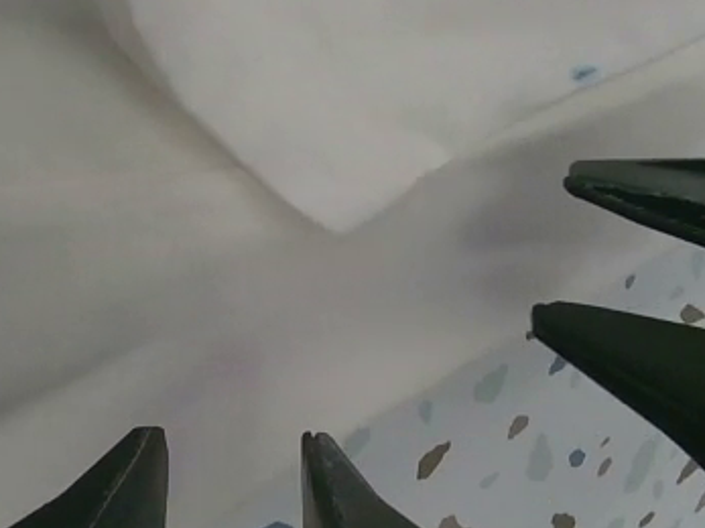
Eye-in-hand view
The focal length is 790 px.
<question>What's the 3D distance the surface at 628,419 to the bare table at 525,468? Report lengths in mm. Use a full sentence.</question>
<answer>The surface at 628,419 and the bare table at 525,468 are 57 millimeters apart.</answer>
<question>How far is the bare table at 525,468 from where the picture was taken? Report lengths in mm. Use a full sentence.</question>
<answer>Along the camera's viewing axis, the bare table at 525,468 is 286 millimeters out.</answer>
<question>How far is the surface at 582,380 from me, looking through this camera? Report lengths in mm. Use a full sentence.</question>
<answer>From the lens, the surface at 582,380 is about 291 millimeters away.</answer>
<question>Pick the nearer of the surface at 297,445 and the surface at 645,78. Use a full sentence.</question>
<answer>Measured from the camera, the closer of the surface at 297,445 and the surface at 645,78 is the surface at 297,445.</answer>
<question>Is the surface at 659,165 set back farther from the camera than the surface at 340,334? Answer yes or no.</question>
<answer>no</answer>
<question>Not the pixel distance, the real one: how far is the surface at 340,334 from the surface at 297,445? Report lengths in mm. Use a full sentence.</question>
<answer>distance from the surface at 340,334 to the surface at 297,445 is roughly 34 millimeters</answer>
<question>How far away from the viewer does the surface at 628,419 sit? Report lengths in mm. Use a full sentence.</question>
<answer>The picture puts the surface at 628,419 at a depth of 317 millimeters.</answer>
<question>distance from camera to the surface at 638,260? Report lengths in mm. Use a full sentence.</question>
<answer>Along the camera's viewing axis, the surface at 638,260 is 289 millimeters out.</answer>
